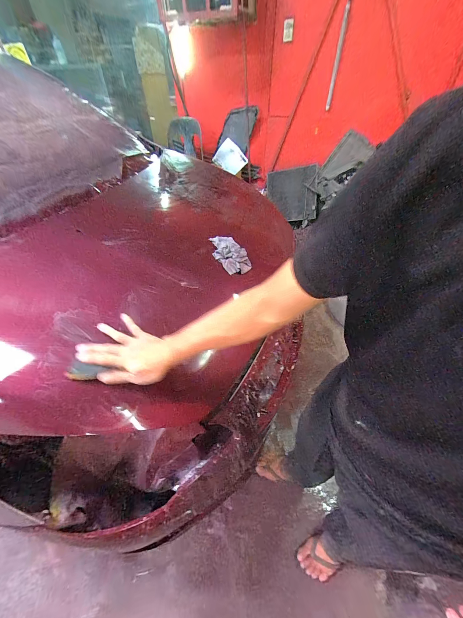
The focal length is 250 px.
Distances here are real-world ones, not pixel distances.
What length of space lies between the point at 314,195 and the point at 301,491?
1980 mm

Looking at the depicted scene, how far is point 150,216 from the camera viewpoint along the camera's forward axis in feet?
2.761

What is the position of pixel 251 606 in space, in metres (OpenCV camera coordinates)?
(0.070, 1.057, 0.876)

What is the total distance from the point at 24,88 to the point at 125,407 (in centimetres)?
113.0

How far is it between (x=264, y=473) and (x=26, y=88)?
1.740m

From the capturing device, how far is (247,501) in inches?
42.16

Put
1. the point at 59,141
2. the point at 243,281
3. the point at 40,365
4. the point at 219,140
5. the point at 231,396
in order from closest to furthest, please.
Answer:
the point at 40,365 < the point at 231,396 < the point at 243,281 < the point at 59,141 < the point at 219,140

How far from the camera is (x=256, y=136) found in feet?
6.268

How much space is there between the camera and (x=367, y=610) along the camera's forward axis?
32.84 inches

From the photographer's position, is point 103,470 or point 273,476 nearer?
point 103,470

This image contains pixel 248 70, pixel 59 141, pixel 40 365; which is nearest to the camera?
pixel 40 365

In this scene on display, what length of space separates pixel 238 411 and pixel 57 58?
2.566 m

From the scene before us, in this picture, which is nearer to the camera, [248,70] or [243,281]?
[243,281]

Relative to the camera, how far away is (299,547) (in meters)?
0.962

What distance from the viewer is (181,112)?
6.735 ft

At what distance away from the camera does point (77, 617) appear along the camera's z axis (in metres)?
0.805

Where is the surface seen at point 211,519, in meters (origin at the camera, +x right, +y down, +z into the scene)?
(-0.082, 0.880, 1.029)

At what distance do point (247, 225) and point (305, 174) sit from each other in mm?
1244

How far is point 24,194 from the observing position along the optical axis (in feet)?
2.496

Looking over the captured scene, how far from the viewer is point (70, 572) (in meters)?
0.869

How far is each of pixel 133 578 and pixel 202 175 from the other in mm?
1590

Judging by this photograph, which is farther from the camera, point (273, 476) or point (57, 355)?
point (273, 476)

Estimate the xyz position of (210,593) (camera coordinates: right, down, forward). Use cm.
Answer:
(-7.6, 103.3, 89.6)
